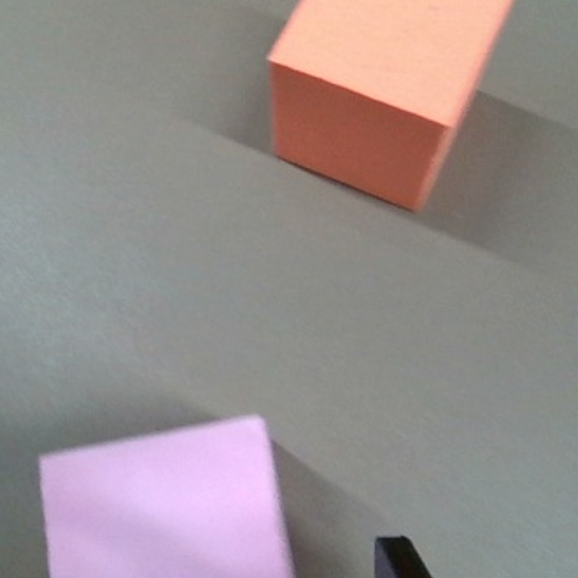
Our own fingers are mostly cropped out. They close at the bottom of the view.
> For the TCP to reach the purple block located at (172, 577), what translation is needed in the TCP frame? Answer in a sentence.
1 millimeter to the left, 8 millimeters down and 3 millimeters forward to get there.
